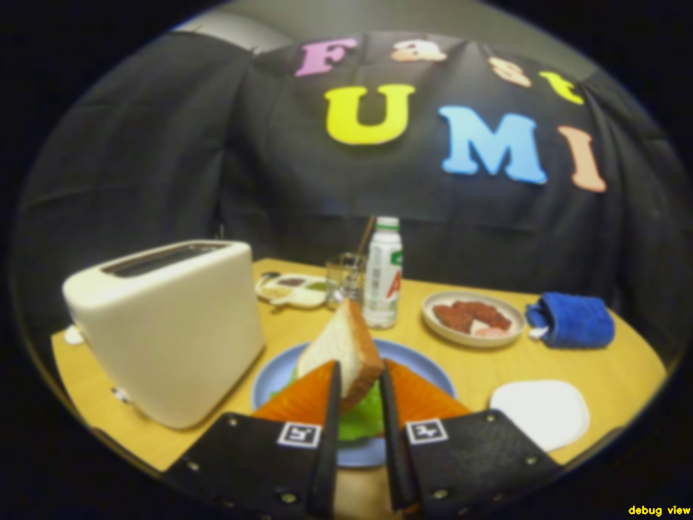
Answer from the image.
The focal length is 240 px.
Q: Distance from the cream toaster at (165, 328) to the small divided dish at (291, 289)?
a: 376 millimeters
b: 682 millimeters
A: a: 376 millimeters
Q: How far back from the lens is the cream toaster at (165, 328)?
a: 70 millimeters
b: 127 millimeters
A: b: 127 millimeters
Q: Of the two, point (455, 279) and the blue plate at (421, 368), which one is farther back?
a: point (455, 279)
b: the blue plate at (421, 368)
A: a: point (455, 279)
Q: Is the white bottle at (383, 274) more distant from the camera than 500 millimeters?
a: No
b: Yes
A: a: No
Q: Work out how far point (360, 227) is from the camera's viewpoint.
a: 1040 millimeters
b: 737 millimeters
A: b: 737 millimeters
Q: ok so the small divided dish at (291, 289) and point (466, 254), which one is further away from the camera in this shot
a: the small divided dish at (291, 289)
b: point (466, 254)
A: b: point (466, 254)
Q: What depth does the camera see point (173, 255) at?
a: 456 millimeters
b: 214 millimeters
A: b: 214 millimeters
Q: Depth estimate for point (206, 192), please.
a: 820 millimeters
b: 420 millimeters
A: a: 820 millimeters
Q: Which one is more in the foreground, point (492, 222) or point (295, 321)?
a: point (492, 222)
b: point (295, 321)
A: b: point (295, 321)
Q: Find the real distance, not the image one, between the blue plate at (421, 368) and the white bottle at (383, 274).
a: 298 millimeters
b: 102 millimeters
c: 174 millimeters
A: c: 174 millimeters
